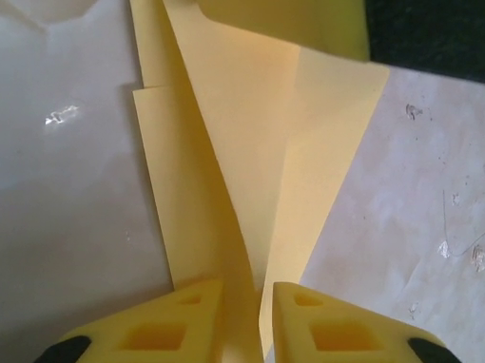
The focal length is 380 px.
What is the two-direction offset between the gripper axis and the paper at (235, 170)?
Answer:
left 0.004 m and up 0.029 m
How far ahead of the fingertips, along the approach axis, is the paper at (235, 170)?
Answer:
0.015 m
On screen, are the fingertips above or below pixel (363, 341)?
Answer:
above
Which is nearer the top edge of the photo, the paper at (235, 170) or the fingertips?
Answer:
the paper at (235, 170)
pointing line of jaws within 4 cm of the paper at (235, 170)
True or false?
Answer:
true
